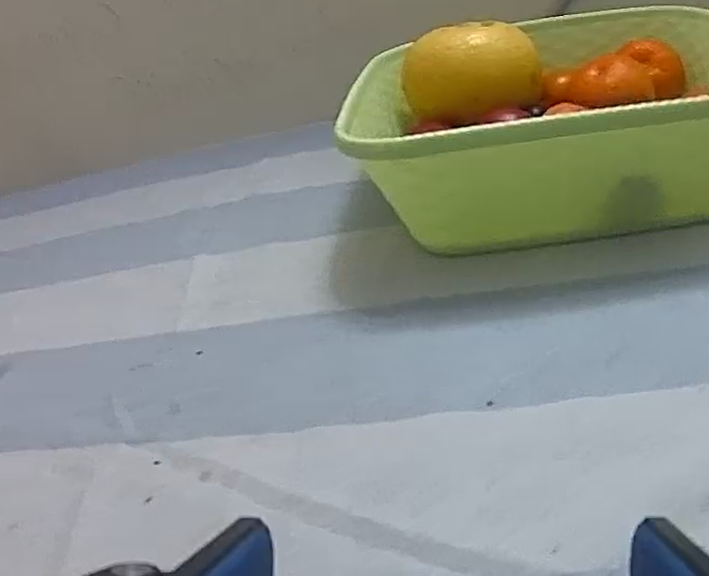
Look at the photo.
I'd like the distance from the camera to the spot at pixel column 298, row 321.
Approx. 29.1 centimeters
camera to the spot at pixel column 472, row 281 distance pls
Approx. 28.5 centimeters
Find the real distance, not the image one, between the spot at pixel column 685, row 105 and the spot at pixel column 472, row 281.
Approx. 9.8 centimeters
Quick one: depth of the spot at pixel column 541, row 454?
Approx. 20.5 centimeters
